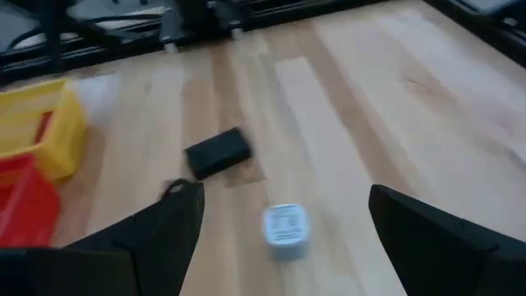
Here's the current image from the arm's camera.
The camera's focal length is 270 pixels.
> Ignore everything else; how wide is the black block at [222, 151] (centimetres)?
roughly 3.6 cm
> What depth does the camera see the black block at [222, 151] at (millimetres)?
Approximately 262 mm.
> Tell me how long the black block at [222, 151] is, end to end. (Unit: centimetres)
My estimate is 6.0 cm.
